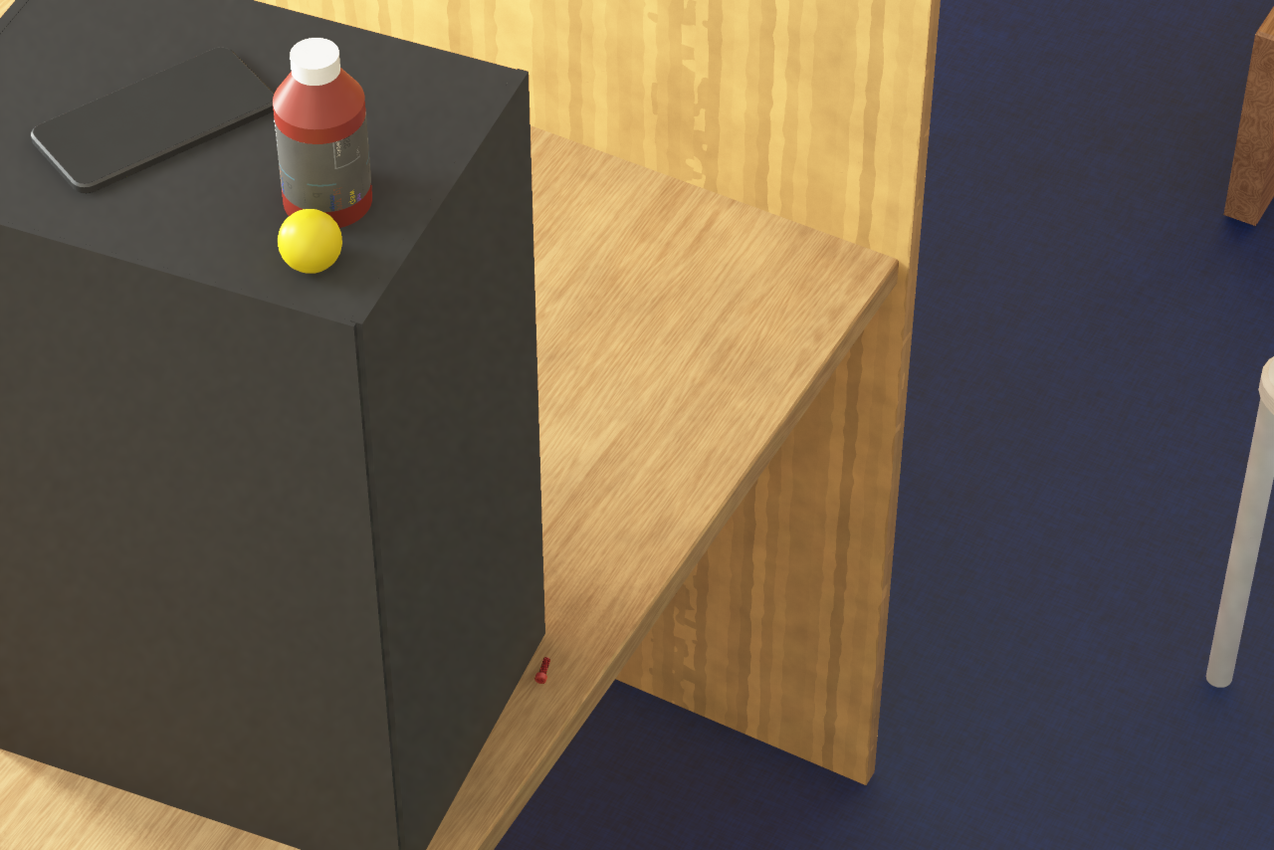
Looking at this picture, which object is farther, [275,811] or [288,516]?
[275,811]

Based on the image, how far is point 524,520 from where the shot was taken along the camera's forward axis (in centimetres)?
245.7

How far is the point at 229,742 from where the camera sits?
2388mm

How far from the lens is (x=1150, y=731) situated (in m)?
3.483

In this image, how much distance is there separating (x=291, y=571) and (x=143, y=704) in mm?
245

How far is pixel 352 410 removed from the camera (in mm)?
2072

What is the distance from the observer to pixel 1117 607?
3602mm

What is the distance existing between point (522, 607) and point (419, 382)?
40.8cm

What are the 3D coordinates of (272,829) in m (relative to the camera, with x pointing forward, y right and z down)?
(2.448, -0.271, 0.301)

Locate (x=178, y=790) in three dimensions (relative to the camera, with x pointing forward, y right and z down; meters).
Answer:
(2.461, -0.343, 0.274)

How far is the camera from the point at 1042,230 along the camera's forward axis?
402.3 centimetres

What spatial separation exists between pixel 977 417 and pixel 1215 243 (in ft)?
1.407

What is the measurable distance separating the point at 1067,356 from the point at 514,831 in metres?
0.939

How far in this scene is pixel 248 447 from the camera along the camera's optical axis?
7.018 feet

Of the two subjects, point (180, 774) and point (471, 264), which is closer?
point (471, 264)

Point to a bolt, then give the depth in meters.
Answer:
(542, 671), 2.562 meters

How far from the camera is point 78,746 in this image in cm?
247.3

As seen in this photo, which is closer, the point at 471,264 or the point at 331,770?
the point at 471,264
